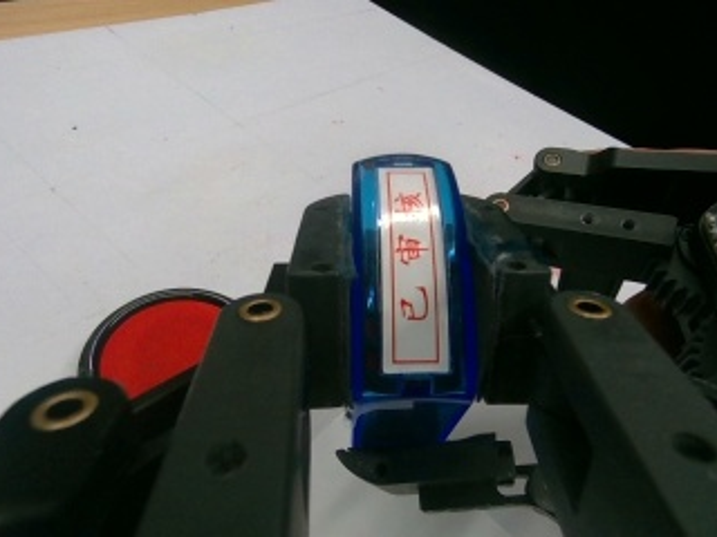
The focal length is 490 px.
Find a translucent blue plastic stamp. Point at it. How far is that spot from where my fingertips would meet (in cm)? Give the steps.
Where the fingertips would meet: pixel (395, 247), depth ≈ 10.8 cm
Translucent blue plastic stamp: pixel (411, 291), depth ≈ 9.1 cm
Ahead = object depth − fingertip depth = 9.1 − 10.8 = -1.7 cm
Right of the fingertips ≈ 0.2 cm
Down from the fingertips ≈ 0.9 cm
Distance = √(ahead² + right² + down²) = √((-1.7)² + 0.2² + 0.9²) = 1.9 cm
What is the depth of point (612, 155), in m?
0.135
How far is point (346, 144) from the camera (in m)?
0.337
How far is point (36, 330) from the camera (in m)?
0.192
